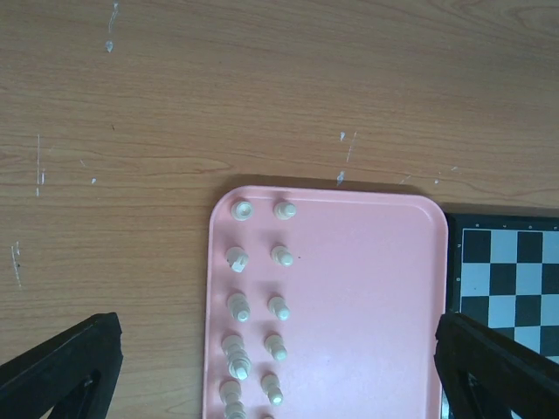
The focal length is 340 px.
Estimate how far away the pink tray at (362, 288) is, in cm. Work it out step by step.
Real size ≈ 22.0 cm
Edge pixels: (207, 301), (443, 310)
Size in pixels = √((443 - 207)² + (310 - 301)²) = 236 px
Depth = focal length · real size / size in pixels = 340 · 22.0 / 236 = 31.7 cm
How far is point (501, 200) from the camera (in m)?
0.350
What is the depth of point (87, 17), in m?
0.265
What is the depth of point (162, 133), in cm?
27.7
